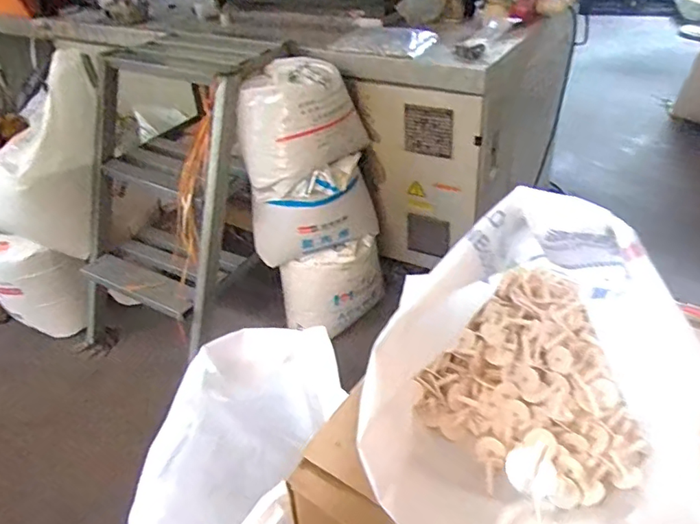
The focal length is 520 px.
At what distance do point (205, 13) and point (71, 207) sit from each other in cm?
57.4

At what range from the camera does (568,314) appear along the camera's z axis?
2.254 ft

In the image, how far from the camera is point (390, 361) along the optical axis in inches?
20.69

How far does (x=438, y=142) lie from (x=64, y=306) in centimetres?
114.1

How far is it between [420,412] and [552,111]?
116.2 centimetres

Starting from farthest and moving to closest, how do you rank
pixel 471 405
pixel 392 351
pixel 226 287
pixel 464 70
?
pixel 226 287 > pixel 464 70 > pixel 471 405 > pixel 392 351

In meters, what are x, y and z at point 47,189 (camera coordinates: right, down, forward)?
(-0.668, -0.160, 1.141)

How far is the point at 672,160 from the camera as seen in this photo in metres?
2.064

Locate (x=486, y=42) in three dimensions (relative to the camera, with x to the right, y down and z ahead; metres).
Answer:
(0.301, -0.485, 1.143)

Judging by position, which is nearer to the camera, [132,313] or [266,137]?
[266,137]

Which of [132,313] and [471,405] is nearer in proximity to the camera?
[471,405]

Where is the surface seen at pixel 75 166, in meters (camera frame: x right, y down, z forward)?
(-0.620, -0.217, 1.168)

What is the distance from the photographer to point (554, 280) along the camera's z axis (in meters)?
0.741

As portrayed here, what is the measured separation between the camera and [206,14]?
126.3cm

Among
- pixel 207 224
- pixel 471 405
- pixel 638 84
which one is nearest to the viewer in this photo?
pixel 471 405

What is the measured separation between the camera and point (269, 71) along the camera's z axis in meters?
1.139

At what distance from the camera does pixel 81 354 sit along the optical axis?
4.988ft

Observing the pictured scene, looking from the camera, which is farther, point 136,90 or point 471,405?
point 136,90

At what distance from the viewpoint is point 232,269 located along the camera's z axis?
145.9cm

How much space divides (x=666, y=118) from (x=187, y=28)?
1982mm

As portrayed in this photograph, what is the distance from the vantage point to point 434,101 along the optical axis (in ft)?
4.141

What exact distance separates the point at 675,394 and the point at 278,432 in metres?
0.859

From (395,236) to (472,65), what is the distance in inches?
22.60
